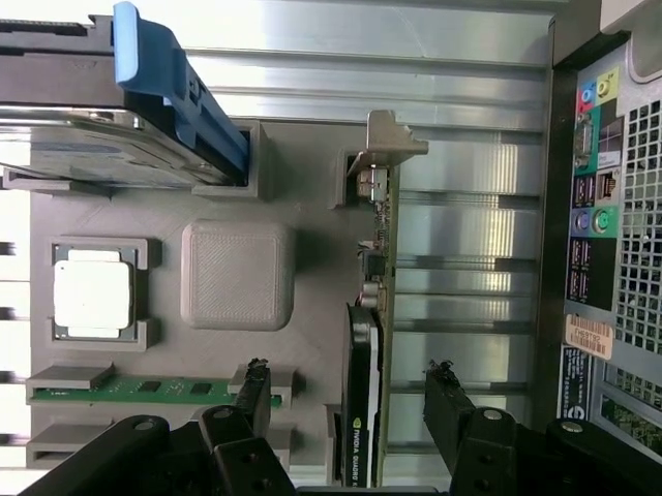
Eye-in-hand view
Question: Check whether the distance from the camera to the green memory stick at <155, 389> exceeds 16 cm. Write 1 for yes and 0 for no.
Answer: 1

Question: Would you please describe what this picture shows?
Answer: Looking down past a black gripper, the picture shows computer parts set in a grey holder on a ridged metal surface, with part of a computer case on the right.

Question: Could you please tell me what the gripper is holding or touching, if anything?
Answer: Nothing that can be seen.

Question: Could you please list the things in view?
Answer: In view are a drive with a blue handle, a processor chip, a grey rounded square block, a green memory stick, a graphics card, a grey holder, part of a computer case with ports, and black gripper fingers.

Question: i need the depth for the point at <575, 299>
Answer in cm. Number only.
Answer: 22.8

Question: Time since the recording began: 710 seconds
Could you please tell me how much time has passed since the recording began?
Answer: 710 seconds have passed since the recording began.

